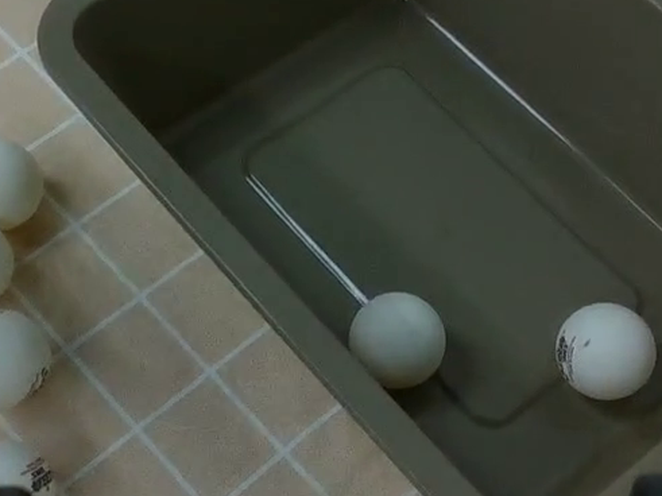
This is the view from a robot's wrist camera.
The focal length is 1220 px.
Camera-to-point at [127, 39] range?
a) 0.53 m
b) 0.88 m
a

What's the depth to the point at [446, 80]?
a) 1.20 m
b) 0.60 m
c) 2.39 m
b

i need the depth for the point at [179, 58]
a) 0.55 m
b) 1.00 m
a

